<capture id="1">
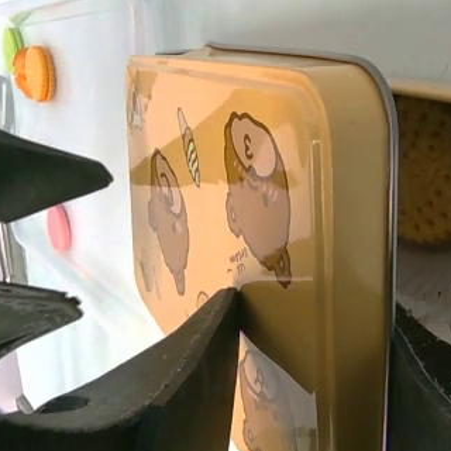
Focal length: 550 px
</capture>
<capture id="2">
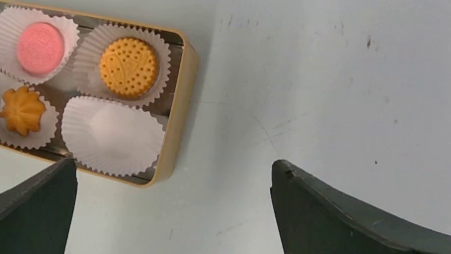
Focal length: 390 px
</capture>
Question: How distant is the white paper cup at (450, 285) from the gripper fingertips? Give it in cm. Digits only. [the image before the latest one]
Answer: 4.3

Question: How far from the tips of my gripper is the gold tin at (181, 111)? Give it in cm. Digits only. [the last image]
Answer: 15.3

